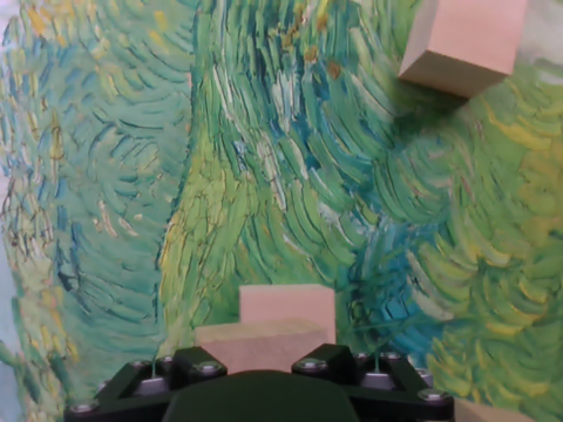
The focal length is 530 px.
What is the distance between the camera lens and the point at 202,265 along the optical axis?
0.390 m

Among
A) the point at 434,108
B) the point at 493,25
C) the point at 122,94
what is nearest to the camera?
the point at 493,25

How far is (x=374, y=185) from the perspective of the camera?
40.7cm

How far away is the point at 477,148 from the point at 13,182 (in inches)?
13.75

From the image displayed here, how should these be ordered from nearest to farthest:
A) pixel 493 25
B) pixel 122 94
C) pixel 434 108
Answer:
pixel 493 25 → pixel 122 94 → pixel 434 108

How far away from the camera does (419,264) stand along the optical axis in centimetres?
40.8

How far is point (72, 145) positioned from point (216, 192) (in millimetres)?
110

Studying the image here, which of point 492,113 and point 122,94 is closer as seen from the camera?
point 122,94

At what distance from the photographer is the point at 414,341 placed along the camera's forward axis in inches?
15.86

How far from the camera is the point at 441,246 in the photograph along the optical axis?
0.410 m

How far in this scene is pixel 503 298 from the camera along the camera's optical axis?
1.354ft

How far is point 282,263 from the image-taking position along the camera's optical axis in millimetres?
396

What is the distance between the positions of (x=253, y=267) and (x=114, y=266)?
0.102 m

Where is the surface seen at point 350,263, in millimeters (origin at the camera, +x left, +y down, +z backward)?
(-52, 39, -402)

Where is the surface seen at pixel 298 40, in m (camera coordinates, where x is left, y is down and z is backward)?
(-0.013, -0.131, -0.408)

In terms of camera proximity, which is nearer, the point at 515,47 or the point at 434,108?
the point at 515,47

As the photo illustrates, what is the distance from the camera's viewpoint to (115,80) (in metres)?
0.391

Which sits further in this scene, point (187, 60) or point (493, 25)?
point (187, 60)

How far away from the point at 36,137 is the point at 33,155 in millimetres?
13

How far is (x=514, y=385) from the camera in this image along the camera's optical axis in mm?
410

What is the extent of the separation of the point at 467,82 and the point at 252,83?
0.157 m

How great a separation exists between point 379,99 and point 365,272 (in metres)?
0.134

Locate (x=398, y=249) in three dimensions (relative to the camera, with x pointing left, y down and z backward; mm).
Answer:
(-89, 29, -407)
